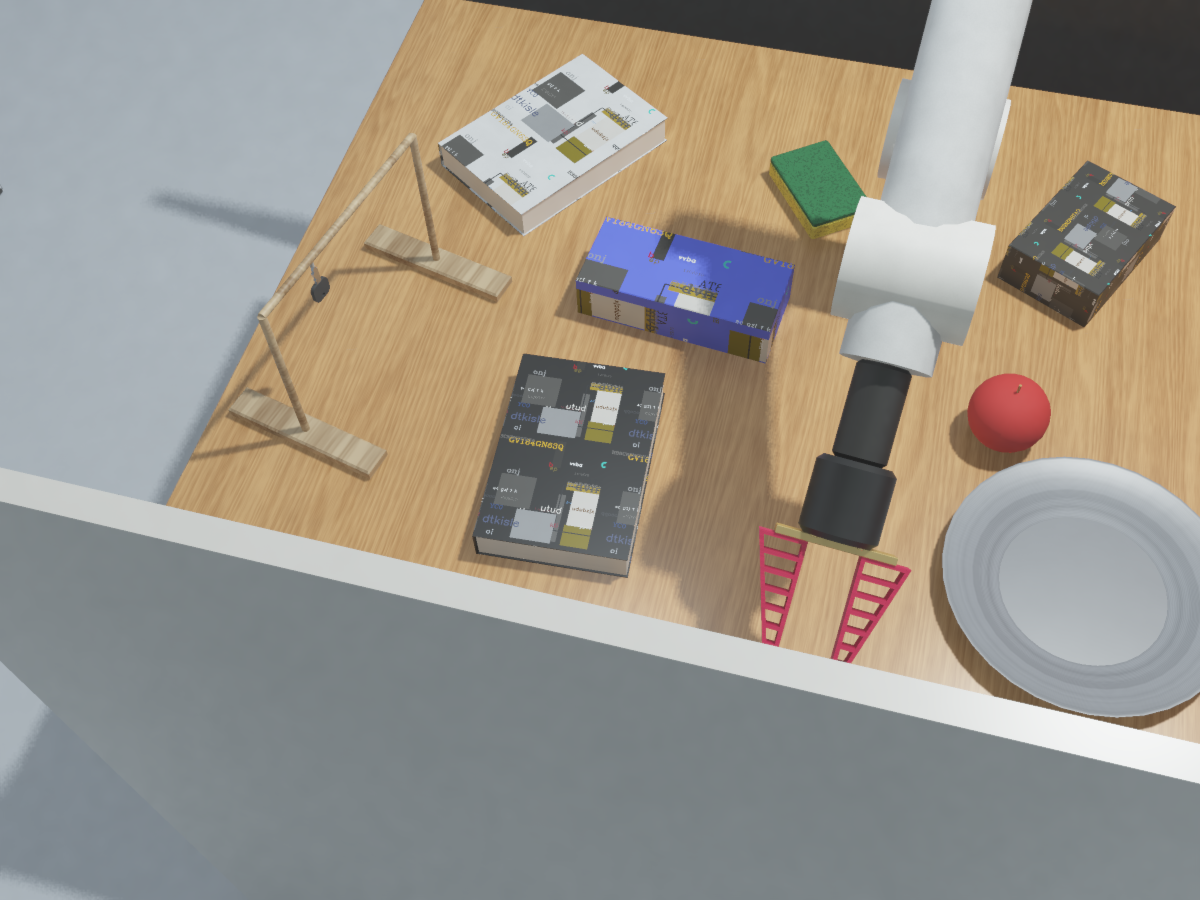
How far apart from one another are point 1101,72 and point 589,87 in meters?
0.614

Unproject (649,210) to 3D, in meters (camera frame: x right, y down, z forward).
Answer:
(0.052, -0.254, 1.368)

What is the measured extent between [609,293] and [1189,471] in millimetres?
560

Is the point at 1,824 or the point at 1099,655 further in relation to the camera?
the point at 1,824

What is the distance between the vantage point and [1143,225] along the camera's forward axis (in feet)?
4.178

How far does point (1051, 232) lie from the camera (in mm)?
1272

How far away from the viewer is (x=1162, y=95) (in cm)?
153.1

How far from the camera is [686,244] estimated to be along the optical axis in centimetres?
127.4

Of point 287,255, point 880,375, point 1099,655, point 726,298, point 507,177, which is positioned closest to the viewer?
point 880,375

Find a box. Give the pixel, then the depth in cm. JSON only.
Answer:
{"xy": [1085, 242], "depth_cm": 126.4}

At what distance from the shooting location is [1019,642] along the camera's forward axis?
42.75 inches

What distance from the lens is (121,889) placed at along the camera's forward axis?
1721mm

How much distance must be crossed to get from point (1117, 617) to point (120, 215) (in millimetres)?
1925

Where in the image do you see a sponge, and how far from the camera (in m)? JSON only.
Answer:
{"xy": [817, 188], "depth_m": 1.345}

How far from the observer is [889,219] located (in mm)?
903

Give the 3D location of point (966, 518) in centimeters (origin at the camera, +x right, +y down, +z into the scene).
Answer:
(32.2, 6.0, 113.7)

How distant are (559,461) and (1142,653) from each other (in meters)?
0.522

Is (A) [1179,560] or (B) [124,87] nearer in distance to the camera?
(A) [1179,560]

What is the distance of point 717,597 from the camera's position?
3.686ft
